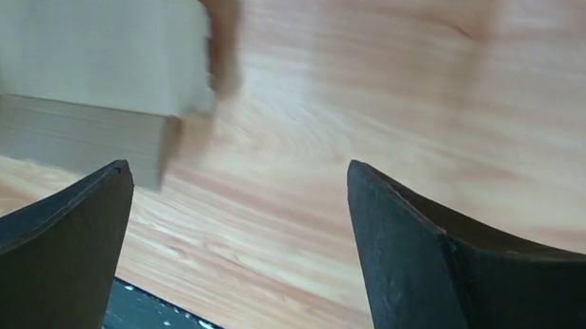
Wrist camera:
fingertip plane to the cardboard box at (67, 37) = 14.7 centimeters
the cardboard box at (67, 37) lateral side = left
